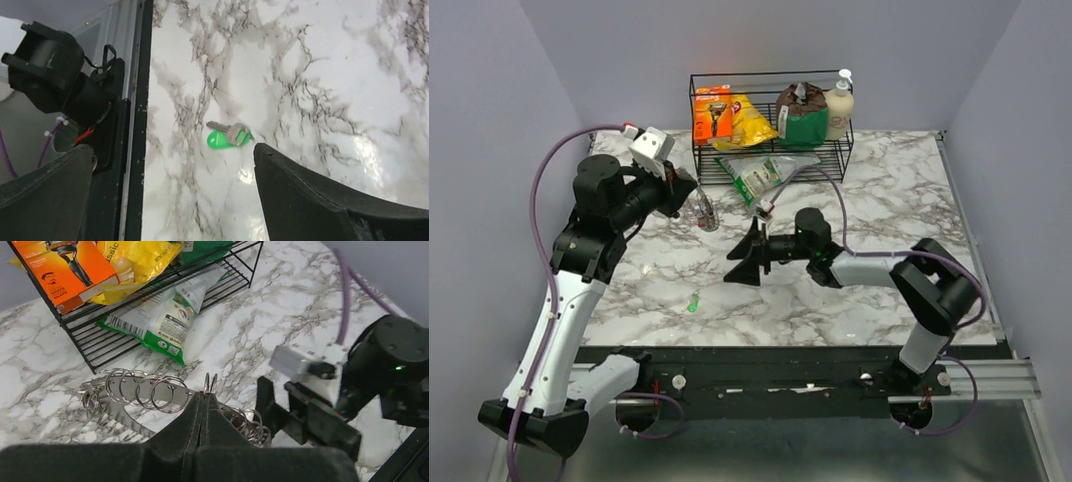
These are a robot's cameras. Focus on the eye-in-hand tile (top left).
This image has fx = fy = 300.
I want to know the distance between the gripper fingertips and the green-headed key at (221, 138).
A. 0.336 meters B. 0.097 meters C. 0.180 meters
C. 0.180 meters

